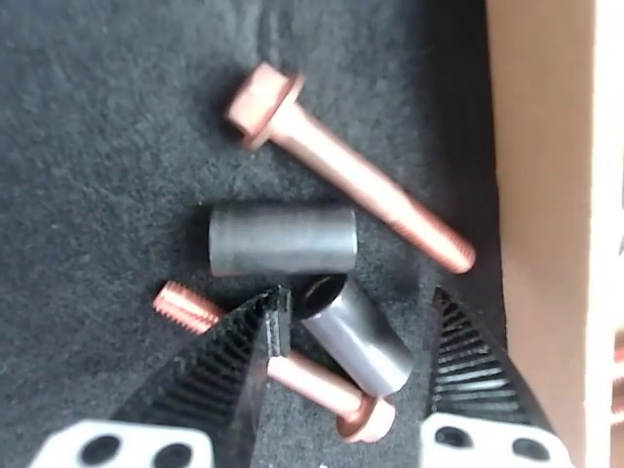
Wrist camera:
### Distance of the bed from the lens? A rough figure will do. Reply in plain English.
This photo doesn't show any bed.

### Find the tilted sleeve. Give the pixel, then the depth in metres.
column 356, row 332, 0.14 m

